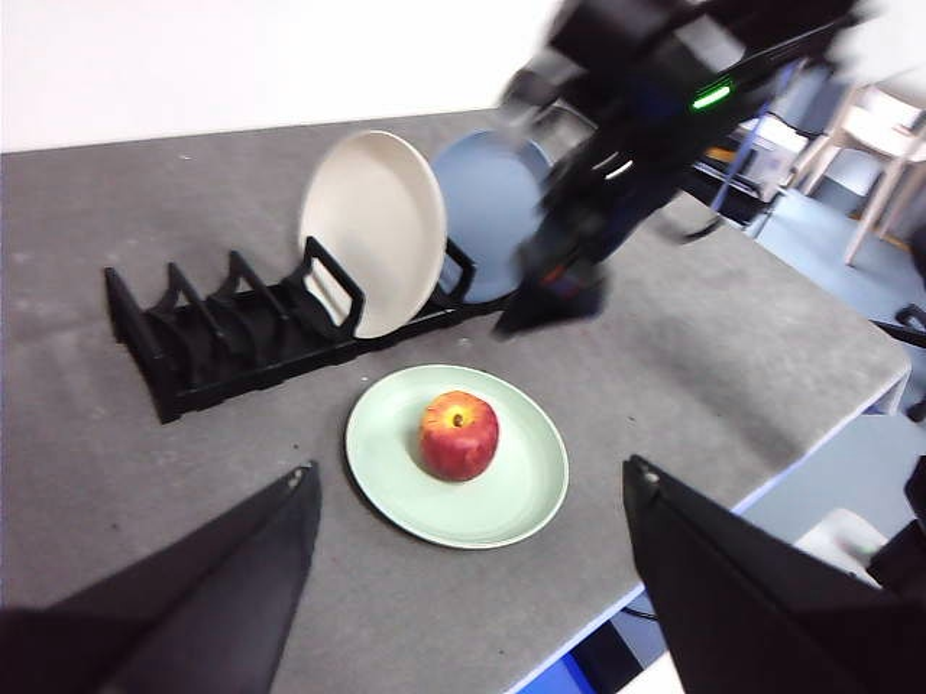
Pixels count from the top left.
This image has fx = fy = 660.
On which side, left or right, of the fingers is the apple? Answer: The answer is left.
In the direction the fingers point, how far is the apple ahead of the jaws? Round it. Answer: 37 centimetres more.
